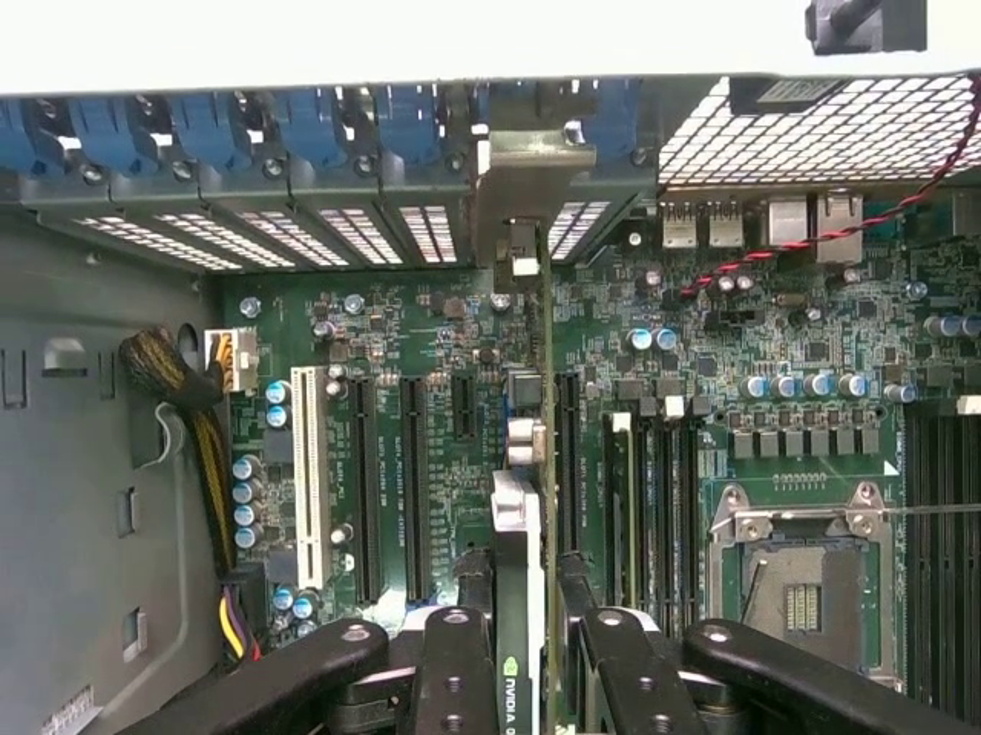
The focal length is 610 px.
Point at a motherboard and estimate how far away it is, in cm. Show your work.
Location: (733, 417)
Endpoints: (236, 484), (909, 448)
Apparent span = √((909 − 236)² + (484 − 448)²) = 674 px
Physical span ≈ 27.5 cm
Depth = focal length × physical span / apparent span = 610 × 27.5 / 674 = 24.9 cm
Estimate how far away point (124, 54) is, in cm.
9.3
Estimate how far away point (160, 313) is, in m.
0.207
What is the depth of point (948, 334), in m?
0.240
